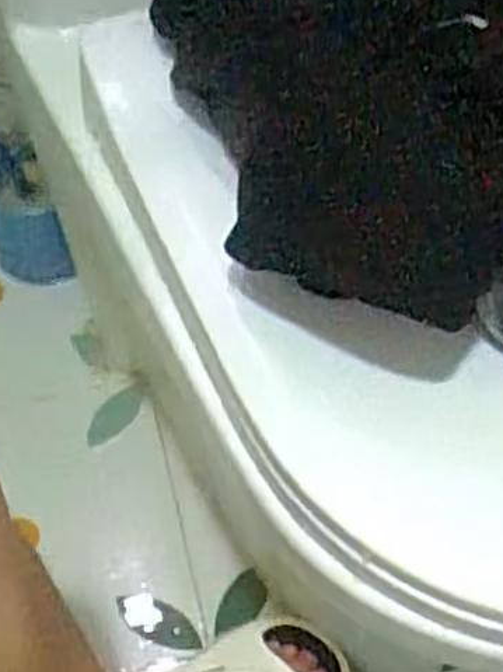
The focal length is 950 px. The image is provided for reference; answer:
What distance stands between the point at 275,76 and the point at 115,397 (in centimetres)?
52.4

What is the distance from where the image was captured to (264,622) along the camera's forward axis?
777 mm

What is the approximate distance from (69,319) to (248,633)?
41.4 centimetres

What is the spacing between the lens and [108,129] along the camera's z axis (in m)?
0.57

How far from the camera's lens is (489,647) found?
404 mm

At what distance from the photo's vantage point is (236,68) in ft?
1.73

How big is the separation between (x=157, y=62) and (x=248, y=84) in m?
0.07

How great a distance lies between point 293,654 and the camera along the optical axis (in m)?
0.76

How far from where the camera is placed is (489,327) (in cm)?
44.2

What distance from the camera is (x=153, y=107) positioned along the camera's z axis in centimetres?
56.0

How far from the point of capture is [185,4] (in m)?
0.55

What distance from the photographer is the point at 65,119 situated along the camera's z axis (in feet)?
2.34

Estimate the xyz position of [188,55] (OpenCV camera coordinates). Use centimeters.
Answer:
(-3.5, -15.3, 54.5)

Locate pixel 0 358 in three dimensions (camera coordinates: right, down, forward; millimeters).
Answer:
(-273, 27, 1036)

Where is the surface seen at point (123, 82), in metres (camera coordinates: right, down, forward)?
(-0.075, -0.146, 0.576)

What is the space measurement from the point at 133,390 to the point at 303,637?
0.32 m
